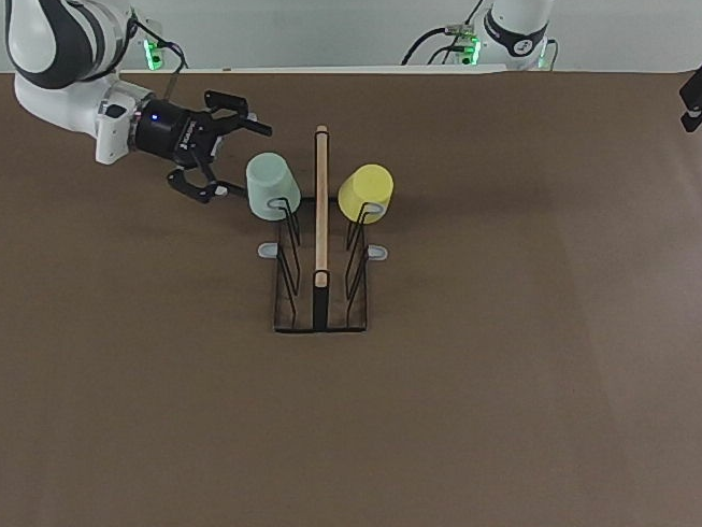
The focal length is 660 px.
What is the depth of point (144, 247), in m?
1.018
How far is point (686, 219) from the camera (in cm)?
106.9
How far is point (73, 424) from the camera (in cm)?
86.2
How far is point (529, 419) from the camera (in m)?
0.876
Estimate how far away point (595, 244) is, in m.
1.032
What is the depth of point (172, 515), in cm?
80.3
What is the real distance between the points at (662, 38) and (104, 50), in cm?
182.8
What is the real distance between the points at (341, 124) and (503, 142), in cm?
28.7
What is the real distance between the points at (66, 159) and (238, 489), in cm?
61.5
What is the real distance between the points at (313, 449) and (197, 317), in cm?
24.9
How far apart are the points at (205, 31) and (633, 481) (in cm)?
157.4
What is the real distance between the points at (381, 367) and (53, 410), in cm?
44.4
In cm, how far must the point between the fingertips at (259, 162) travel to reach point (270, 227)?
18.1
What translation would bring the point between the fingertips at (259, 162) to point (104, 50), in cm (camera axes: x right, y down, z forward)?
-19.0, -13.9, -5.8
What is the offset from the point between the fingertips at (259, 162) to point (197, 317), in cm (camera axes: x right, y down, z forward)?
-9.6, 22.0, 6.6
